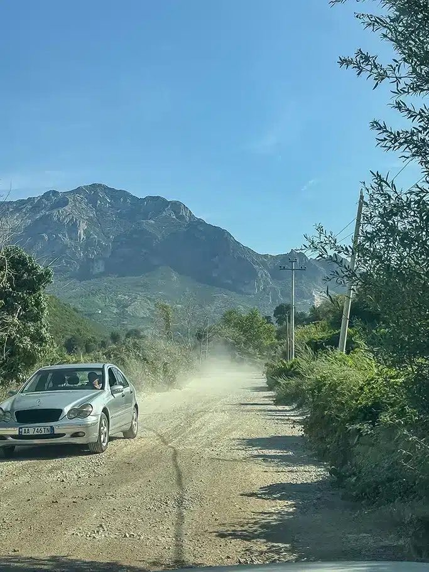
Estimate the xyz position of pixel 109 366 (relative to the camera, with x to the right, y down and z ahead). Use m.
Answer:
(-2.21, 1.71, 13.09)

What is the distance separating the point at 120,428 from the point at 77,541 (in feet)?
21.5

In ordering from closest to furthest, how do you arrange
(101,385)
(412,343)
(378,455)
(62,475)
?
(412,343) < (378,455) < (62,475) < (101,385)

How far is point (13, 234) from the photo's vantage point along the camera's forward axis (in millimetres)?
16328

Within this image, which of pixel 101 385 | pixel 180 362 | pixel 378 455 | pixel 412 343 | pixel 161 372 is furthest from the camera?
pixel 180 362

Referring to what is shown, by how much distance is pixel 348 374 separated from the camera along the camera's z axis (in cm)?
1198

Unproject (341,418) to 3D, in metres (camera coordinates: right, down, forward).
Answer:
(1.95, 2.04, 9.54)

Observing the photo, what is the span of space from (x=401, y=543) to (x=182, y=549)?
2028 mm

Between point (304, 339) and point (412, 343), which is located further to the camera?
point (304, 339)

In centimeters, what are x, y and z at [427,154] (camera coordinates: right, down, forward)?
(161, -100, 471)

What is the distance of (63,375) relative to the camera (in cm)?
1255

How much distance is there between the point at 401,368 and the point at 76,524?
3.82 m

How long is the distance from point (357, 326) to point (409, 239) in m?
0.87

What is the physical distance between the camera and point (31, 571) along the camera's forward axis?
197 inches

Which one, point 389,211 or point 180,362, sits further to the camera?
point 180,362

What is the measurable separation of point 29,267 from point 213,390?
71.9 ft

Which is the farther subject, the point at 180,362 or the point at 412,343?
the point at 180,362

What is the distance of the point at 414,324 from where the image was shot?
14.6 ft

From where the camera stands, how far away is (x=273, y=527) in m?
6.43

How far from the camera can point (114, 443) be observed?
12508mm

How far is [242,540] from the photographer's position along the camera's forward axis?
5.93 meters

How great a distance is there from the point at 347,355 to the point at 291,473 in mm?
7631

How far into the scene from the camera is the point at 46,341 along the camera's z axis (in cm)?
2152
